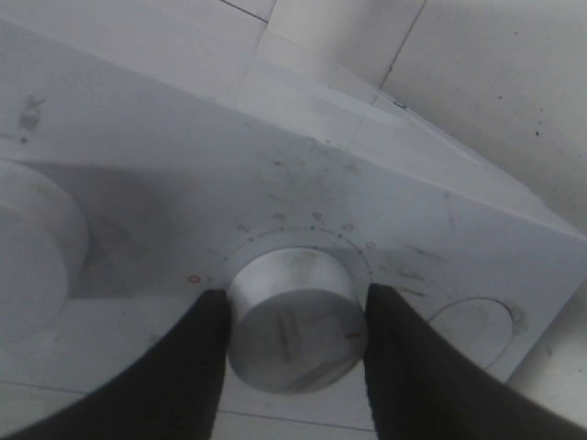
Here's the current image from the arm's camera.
The round button at pixel (x=472, y=335) is placed, relative to the round white knob at pixel (x=293, y=303), to the right in this shot.
The vertical direction in the image that takes the gripper away from the round button at pixel (x=472, y=335) is up.
